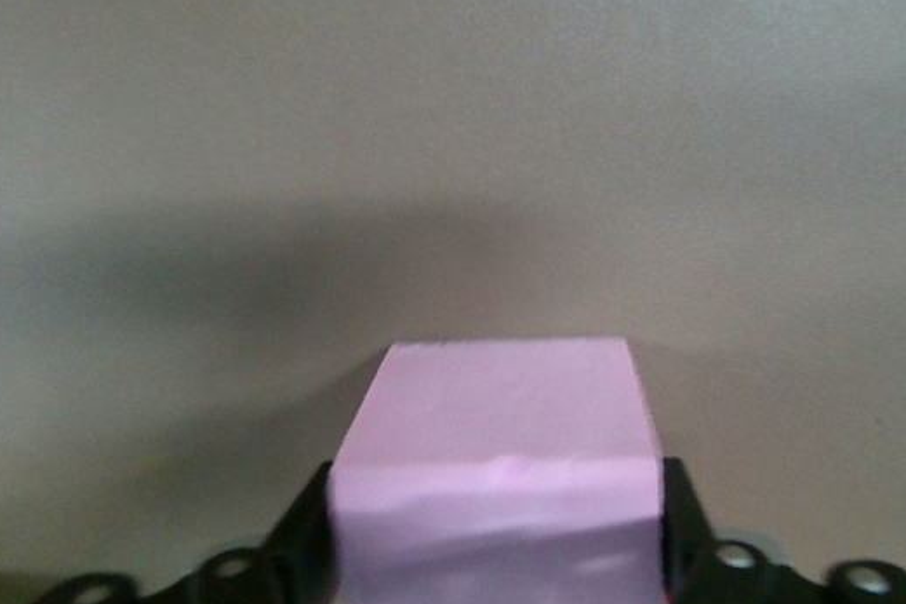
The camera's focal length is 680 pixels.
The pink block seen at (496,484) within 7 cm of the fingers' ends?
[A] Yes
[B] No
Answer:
[A]
